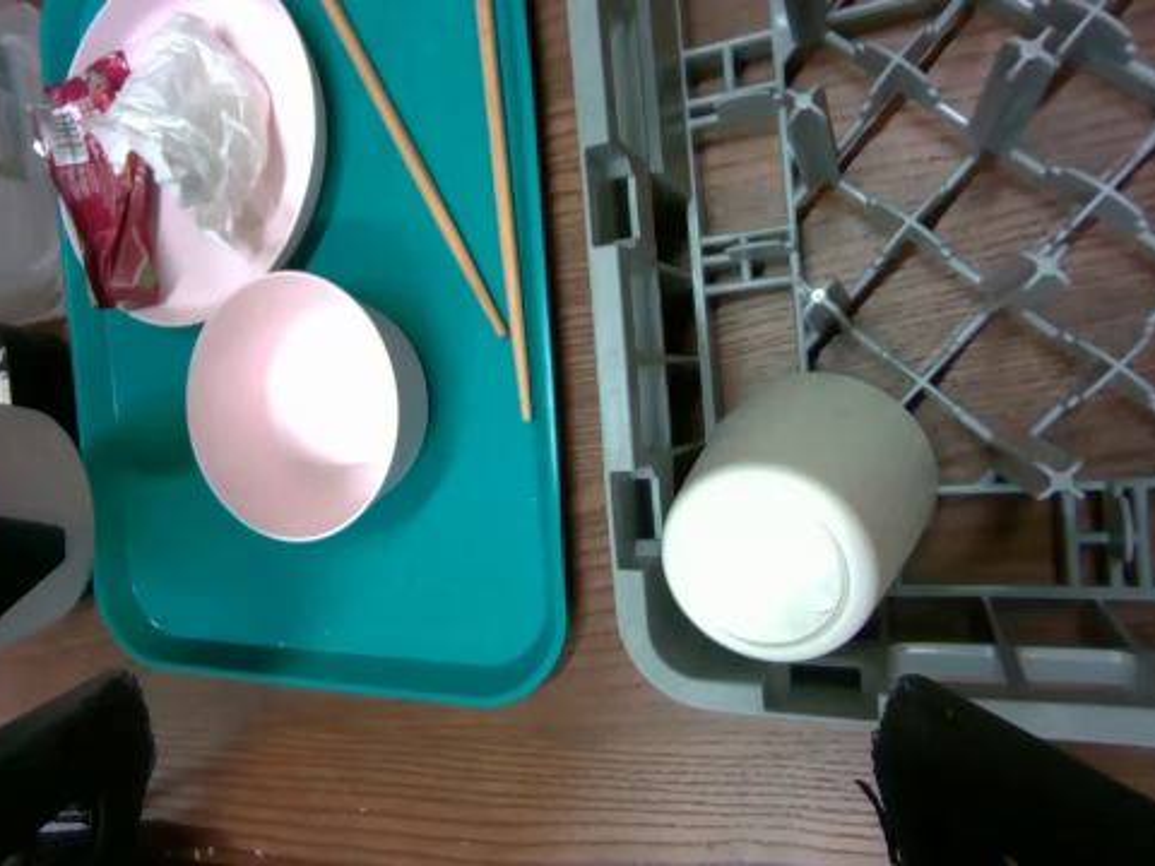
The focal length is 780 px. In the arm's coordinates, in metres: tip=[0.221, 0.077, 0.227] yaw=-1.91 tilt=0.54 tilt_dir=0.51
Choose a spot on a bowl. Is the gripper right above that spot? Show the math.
Bowl: pixel (306, 383)
Where the gripper would land: (702, 528)
Offset right in the image: about -0.215 m
Offset up in the image: about 0.032 m
Image right, in the arm's axes = (cos(yaw), sin(yaw)) = (cos(-1.91), sin(-1.91)) = (-0.333, -0.943)
Image up, in the arm's axes = (-sin(yaw), cos(yaw)) = (0.943, -0.333)
Move = offset right * image right + offset up * image up = -0.215 * (-0.333, -0.943) + 0.032 * (0.943, -0.333) = (0.102, 0.192) m
Target = tip + move = (0.221, 0.077) + (0.102, 0.192) = (0.323, 0.269) m
Length of the move = sqrt(0.102^2 + 0.192^2) = 0.217 m
Lined up (within 0.02 m)? 0.217 >= 0.02, so no
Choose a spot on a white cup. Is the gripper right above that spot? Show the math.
White cup: pixel (802, 506)
Where the gripper would land: (702, 528)
Offset right in the image: about 0.025 m
Offset up in the image: about 0.008 m
Image right, in the arm's axes = (cos(yaw), sin(yaw)) = (cos(-1.91), sin(-1.91)) = (-0.333, -0.943)
Image up, in the arm's axes = (-sin(yaw), cos(yaw)) = (0.943, -0.333)
Move = offset right * image right + offset up * image up = 0.025 * (-0.333, -0.943) + 0.008 * (0.943, -0.333) = (-0.001, -0.026) m
Target = tip + move = (0.221, 0.077) + (-0.001, -0.026) = (0.220, 0.051) m
Length of the move = sqrt((-0.001)^2 + (-0.026)^2) = 0.026 m
Lined up (within 0.02 m)? 0.026 >= 0.02, so no
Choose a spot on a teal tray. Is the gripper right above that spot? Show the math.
Teal tray: pixel (407, 609)
Where the gripper would land: (702, 528)
Offset right in the image: about -0.162 m
Offset up in the image: about -0.078 m
Image right, in the arm's axes = (cos(yaw), sin(yaw)) = (cos(-1.91), sin(-1.91)) = (-0.333, -0.943)
Image up, in the arm's axes = (-sin(yaw), cos(yaw)) = (0.943, -0.333)
Move = offset right * image right + offset up * image up = -0.162 * (-0.333, -0.943) + (-0.078) * (0.943, -0.333) = (-0.020, 0.179) m
Target = tip + move = (0.221, 0.077) + (-0.020, 0.179) = (0.201, 0.256) m
Length of the move = sqrt((-0.020)^2 + 0.179^2) = 0.180 m
Lined up (within 0.02 m)? 0.180 >= 0.02, so no
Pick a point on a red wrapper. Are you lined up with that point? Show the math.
Red wrapper: pixel (109, 200)
Where the gripper would land: (702, 528)
Offset right in the image: about -0.335 m
Offset up in the image: about 0.129 m
Image right, in the arm's axes = (cos(yaw), sin(yaw)) = (cos(-1.91), sin(-1.91)) = (-0.333, -0.943)
Image up, in the arm's axes = (-sin(yaw), cos(yaw)) = (0.943, -0.333)
Move = offset right * image right + offset up * image up = -0.335 * (-0.333, -0.943) + 0.129 * (0.943, -0.333) = (0.233, 0.273) m
Target = tip + move = (0.221, 0.077) + (0.233, 0.273) = (0.454, 0.350) m
Length of the move = sqrt(0.233^2 + 0.273^2) = 0.359 m
Lined up (within 0.02 m)? 0.359 >= 0.02, so no
